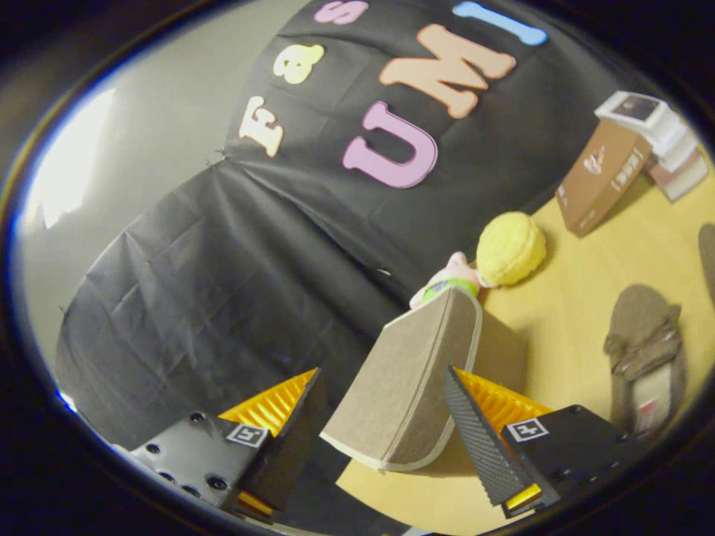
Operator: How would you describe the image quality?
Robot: Slightly soft, with strong fisheye distortion and dark corners
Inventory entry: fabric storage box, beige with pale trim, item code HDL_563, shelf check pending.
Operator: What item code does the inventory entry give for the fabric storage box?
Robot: The item code given for the fabric storage box is HDL_563.
Operator: Estimate the distance from the camera to the yellow plush ball at pixel x=509, y=248. Report lengths in centimeters. Round it. Reply in plain English.
Robot: About 38 cm from the camera.
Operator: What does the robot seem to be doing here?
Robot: It seems to be reaching toward the beige fabric box, perhaps to grasp it.
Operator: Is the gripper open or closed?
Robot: The gripper is open, with its two jaws spread apart.
Operator: What's the length of the vector from the yellow plush ball at pixel x=509, y=248 to the spot at x=221, y=132, in centimeters? Round it. Reply in plain English.
Robot: 158 cm or so.
